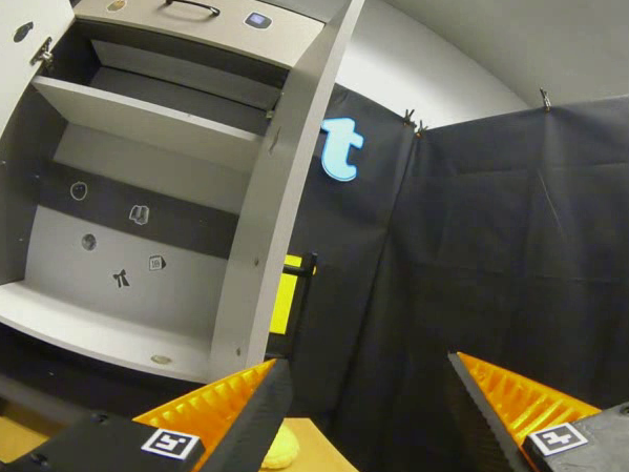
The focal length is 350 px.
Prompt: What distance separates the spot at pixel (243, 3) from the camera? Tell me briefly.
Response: Estimated at 49.3 cm.

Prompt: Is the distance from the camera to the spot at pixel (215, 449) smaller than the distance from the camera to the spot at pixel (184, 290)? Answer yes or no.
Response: Yes.

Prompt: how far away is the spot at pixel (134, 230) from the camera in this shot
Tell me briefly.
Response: Around 72.0 cm.

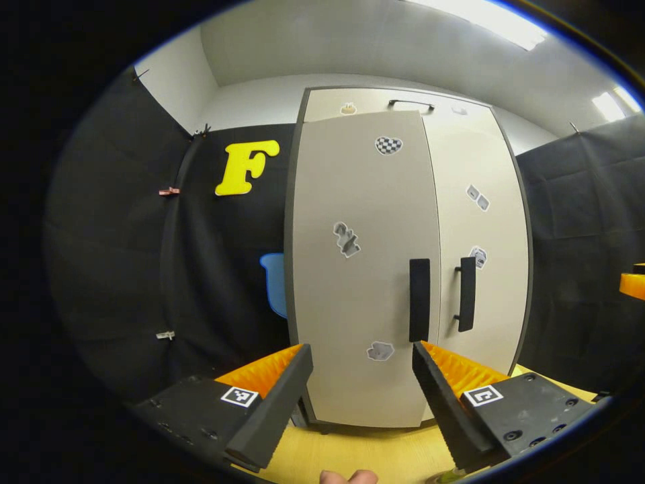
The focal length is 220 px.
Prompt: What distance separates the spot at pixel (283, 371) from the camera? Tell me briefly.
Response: Estimated at 10.5 cm.

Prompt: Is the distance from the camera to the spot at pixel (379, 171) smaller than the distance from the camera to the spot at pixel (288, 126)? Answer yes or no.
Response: Yes.

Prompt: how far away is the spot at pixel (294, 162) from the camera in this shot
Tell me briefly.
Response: Around 40.9 cm.

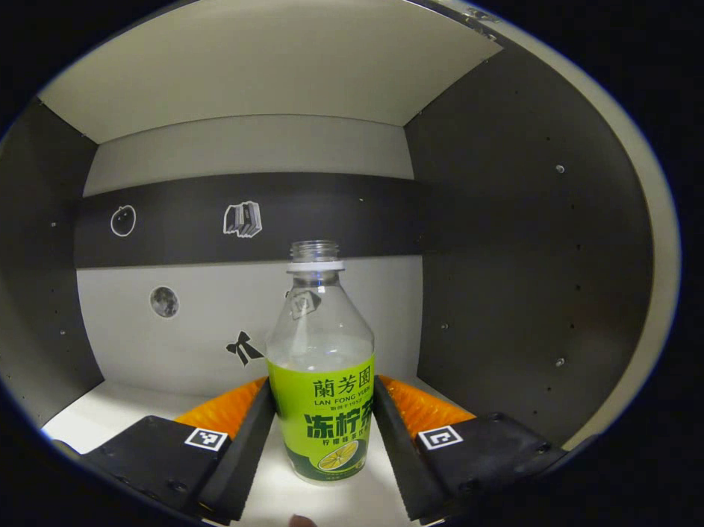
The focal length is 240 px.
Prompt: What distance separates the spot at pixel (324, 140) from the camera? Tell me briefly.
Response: Estimated at 28.2 cm.

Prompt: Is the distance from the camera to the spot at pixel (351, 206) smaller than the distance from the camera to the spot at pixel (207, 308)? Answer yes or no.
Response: No.

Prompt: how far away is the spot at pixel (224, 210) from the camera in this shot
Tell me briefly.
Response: Around 24.0 cm.

